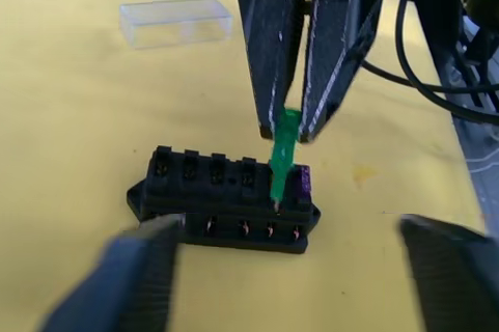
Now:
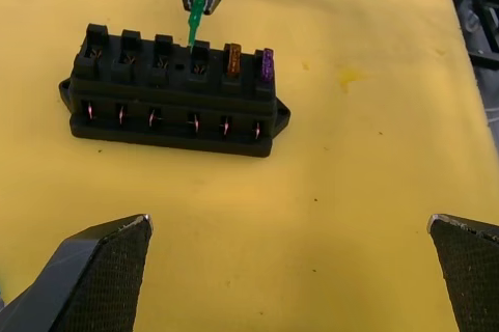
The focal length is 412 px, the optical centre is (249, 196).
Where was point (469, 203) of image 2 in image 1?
hidden
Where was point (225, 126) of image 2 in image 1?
[270, 230]
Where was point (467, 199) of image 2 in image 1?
hidden
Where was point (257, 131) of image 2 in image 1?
[297, 233]
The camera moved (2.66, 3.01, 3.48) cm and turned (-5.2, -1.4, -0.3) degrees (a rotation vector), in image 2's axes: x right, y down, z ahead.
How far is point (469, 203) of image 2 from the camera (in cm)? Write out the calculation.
Match in image 1: hidden, so can't triangulate
Depth by eye ≈ 20.8 cm
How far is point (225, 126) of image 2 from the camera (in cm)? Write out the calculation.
Match in image 1: (270, 230)
Lens distortion: small
Without the rotation = (270, 230) rotated by (5.2, 1.4, 0.3) degrees = (280, 193)
Disparity in y = 193 - 126 = 67 px
Pixels from centre = 193 - 196 = -3 px
Depth = (focal length · move down - pixels from centre · move ahead) / disparity = (412 · 3.01 - (-3) · 3.48) / 67 = (1240.12 - (-10.44)) / 67 = 1250.56 / 67 = 18.7 cm
